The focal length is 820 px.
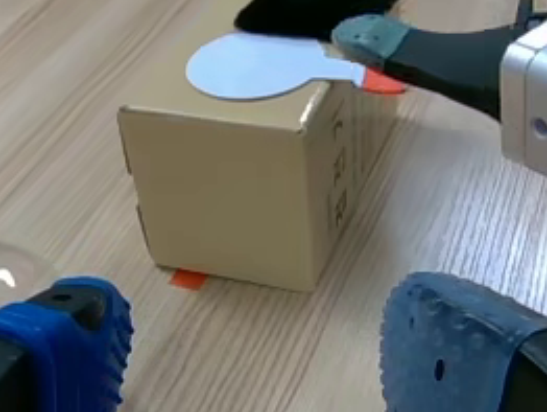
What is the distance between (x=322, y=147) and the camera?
40.4cm

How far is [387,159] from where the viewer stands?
0.521m

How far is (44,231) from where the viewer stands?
49.9 centimetres

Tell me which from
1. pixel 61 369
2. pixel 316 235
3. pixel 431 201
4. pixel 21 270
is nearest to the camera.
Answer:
pixel 61 369

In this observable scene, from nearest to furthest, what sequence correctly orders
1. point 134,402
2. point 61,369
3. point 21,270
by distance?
point 61,369 < point 21,270 < point 134,402

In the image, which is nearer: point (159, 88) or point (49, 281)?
point (49, 281)

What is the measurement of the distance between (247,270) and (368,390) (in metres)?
0.096

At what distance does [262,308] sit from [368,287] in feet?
0.185

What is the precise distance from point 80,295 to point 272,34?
0.329 meters

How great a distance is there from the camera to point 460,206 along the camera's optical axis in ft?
1.572

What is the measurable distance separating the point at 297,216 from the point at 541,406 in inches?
11.72

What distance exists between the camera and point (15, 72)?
0.672m

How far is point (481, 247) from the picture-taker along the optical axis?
0.450 m

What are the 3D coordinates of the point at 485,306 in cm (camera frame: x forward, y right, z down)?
(12.5, 3.1, 1.5)

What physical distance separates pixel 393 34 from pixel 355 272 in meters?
0.141

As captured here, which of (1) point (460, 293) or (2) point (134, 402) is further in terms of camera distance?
(2) point (134, 402)

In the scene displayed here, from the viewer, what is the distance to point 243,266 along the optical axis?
43.6cm

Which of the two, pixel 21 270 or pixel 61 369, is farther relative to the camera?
pixel 21 270

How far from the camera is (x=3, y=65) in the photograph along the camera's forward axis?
2.239 feet

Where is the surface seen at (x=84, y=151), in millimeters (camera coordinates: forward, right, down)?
(565, -131, -37)

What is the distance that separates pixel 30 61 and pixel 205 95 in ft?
1.100

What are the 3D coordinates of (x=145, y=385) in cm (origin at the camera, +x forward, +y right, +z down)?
(39.4, -6.3, 8.8)

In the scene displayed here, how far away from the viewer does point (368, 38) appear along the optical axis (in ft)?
1.168
